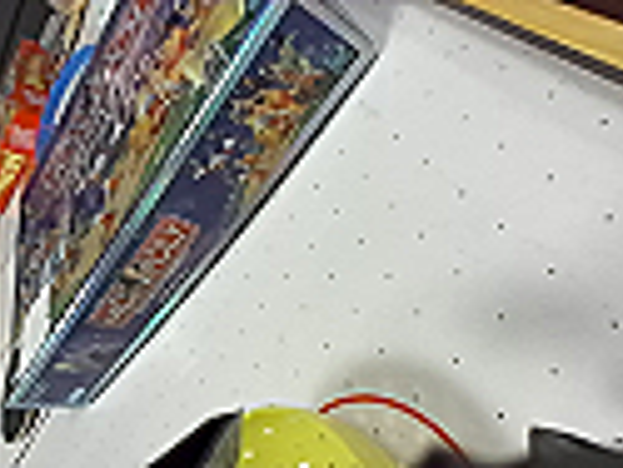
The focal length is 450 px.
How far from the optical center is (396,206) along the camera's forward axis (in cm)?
21.9

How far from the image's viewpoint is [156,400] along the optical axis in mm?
343

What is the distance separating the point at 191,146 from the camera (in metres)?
0.25

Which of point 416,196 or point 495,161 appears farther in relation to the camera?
point 416,196

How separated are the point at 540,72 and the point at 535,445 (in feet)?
0.48

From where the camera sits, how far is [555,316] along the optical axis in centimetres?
15.9

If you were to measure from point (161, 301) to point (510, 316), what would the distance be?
25.0cm

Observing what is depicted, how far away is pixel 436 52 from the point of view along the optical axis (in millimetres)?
221

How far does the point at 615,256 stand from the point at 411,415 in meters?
0.10

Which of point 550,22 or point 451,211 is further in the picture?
point 451,211

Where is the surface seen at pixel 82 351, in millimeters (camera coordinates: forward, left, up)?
(355, 180, -92)

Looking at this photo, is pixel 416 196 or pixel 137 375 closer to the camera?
pixel 416 196

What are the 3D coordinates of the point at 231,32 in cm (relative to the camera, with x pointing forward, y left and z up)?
(23.4, 4.1, 10.5)

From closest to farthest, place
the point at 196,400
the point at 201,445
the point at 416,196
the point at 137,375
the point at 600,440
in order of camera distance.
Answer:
the point at 201,445
the point at 600,440
the point at 416,196
the point at 196,400
the point at 137,375

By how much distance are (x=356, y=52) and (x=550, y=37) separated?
10.2cm

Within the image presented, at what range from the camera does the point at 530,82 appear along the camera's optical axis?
18.3 centimetres

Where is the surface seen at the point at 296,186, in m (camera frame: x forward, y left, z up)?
(0.277, 0.009, 0.029)

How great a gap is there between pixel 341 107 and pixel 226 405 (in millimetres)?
196

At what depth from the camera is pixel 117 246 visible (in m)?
0.29

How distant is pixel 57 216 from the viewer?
0.41m

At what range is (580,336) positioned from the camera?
152 mm

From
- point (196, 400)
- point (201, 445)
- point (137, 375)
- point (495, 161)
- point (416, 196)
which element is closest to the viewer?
point (201, 445)
